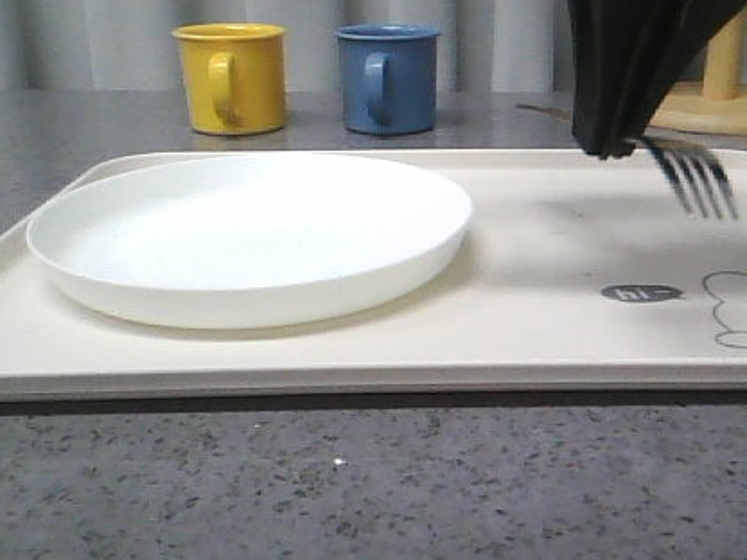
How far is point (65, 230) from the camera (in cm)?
38.3
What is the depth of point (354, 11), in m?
0.817
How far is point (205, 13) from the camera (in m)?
0.818
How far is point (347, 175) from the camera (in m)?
0.459
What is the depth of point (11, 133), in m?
0.791
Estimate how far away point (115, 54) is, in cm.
76.2
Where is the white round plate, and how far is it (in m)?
(108, 239), 0.405 m
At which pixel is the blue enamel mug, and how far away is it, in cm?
(386, 67), 58.7 cm
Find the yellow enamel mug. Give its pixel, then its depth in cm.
(232, 70), 58.6 cm
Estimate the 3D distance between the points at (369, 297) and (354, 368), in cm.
5.9
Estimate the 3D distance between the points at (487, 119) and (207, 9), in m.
0.278
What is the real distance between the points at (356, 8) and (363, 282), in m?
0.578
